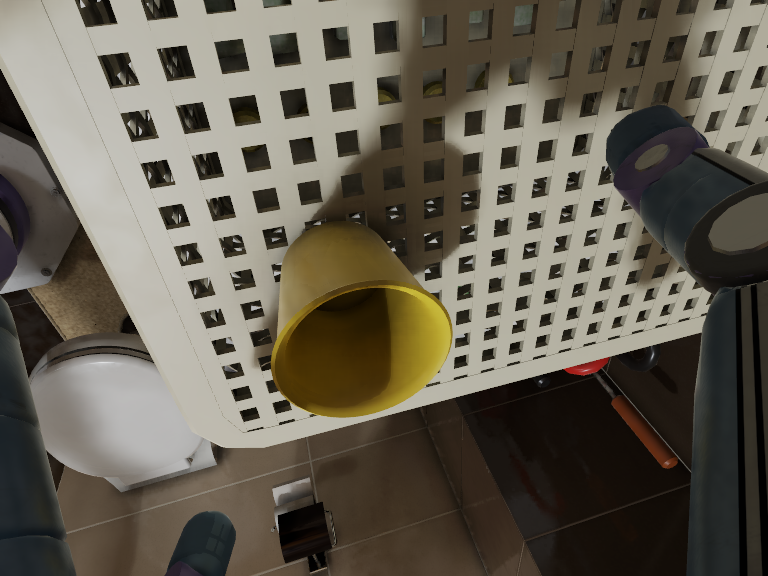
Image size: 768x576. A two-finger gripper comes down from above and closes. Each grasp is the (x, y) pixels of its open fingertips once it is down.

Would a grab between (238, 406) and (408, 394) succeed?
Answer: No

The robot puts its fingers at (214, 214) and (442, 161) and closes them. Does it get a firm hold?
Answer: No

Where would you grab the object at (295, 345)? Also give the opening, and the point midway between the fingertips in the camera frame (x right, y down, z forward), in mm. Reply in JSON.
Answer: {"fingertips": [[245, 342], [449, 272]], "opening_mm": 90, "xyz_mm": [-15, 8, 199]}

